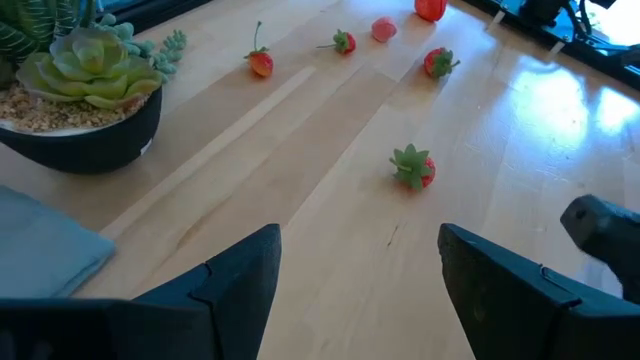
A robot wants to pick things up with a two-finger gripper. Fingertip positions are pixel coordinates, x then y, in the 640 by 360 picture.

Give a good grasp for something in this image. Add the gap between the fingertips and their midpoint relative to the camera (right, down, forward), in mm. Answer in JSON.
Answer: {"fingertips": [[330, 34], [361, 56]], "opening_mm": 53, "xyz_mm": [29, -178, 413]}

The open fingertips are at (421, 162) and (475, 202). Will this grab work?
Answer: No

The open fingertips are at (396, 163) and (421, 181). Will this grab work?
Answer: No

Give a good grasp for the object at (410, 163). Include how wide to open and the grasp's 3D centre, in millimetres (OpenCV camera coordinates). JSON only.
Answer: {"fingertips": [[381, 153], [436, 192]], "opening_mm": 63, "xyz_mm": [82, -11, 308]}

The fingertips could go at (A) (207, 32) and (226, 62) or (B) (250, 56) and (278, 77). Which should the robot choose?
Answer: B

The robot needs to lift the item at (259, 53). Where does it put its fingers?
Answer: [[237, 64], [281, 71]]

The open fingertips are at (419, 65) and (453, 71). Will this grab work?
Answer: Yes

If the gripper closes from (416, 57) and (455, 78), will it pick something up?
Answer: Yes

